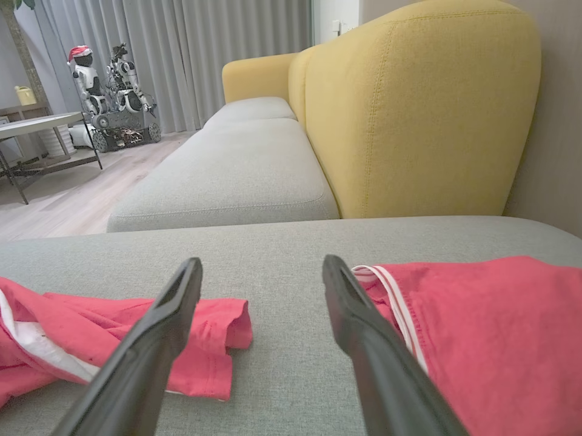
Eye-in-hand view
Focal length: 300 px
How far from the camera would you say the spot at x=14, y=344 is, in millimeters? Looks like 203 mm.
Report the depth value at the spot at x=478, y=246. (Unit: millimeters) The spot at x=478, y=246 sits about 403 mm away.
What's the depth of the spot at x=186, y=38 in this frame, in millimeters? Estimated at 3327 mm.
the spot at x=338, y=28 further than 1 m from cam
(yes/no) Yes.
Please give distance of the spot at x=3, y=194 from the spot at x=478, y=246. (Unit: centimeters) Roughly 289.5 cm in a straight line.
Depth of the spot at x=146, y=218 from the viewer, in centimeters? The spot at x=146, y=218 sits about 65.6 cm away.
